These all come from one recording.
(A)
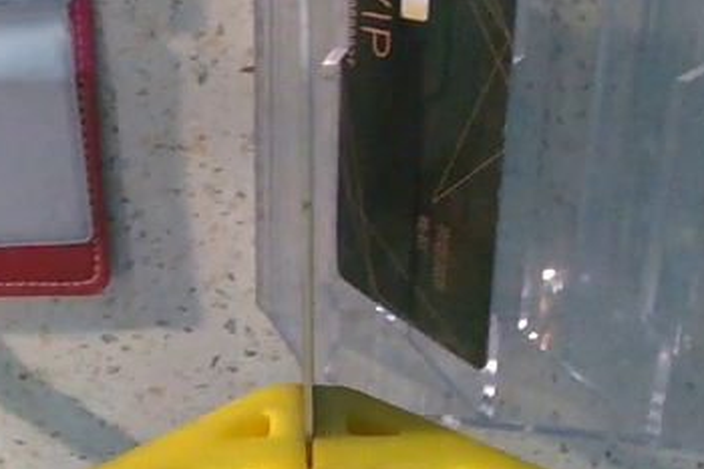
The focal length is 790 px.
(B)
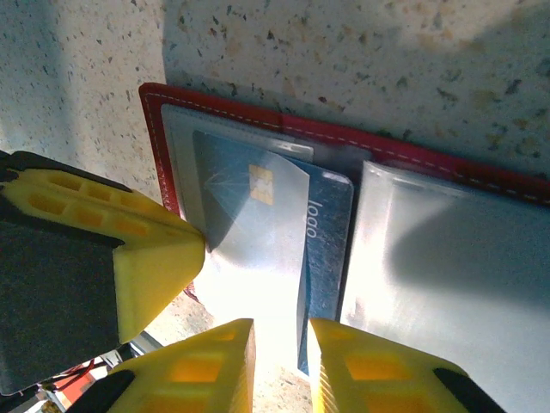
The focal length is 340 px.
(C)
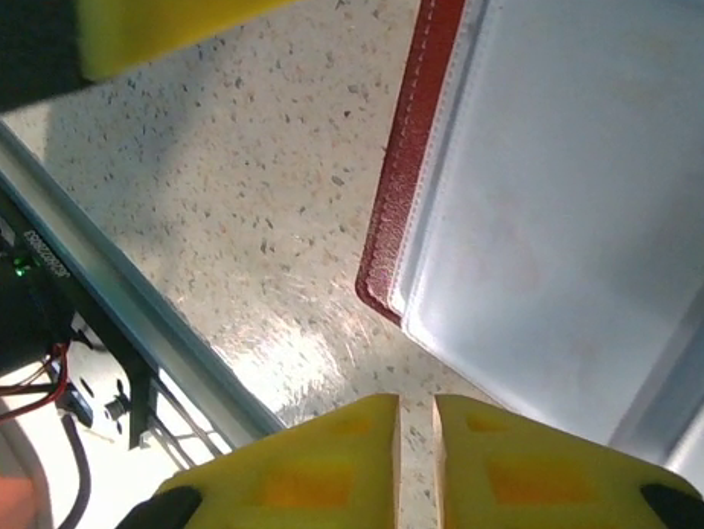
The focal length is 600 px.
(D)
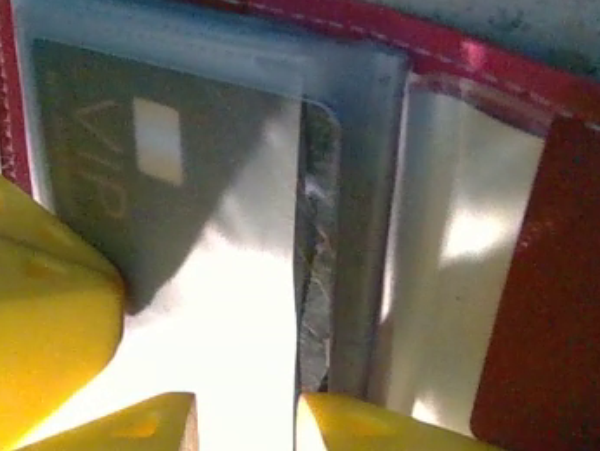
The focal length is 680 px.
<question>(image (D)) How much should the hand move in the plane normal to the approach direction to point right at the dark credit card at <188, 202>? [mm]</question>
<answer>9 to the left / 27 up</answer>
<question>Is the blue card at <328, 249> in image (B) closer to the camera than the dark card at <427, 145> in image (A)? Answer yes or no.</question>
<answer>Yes.</answer>
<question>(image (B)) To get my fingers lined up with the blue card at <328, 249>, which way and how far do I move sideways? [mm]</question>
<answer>13 to the right</answer>
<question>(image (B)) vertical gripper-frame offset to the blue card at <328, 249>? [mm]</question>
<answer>22 up</answer>
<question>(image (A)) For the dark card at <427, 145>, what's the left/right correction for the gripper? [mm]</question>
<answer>25 to the right</answer>
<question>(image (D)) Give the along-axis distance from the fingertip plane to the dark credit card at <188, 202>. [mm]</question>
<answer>14</answer>
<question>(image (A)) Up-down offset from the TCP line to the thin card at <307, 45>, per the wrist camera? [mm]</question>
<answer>6 up</answer>
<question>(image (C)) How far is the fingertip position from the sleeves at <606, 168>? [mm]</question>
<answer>55</answer>
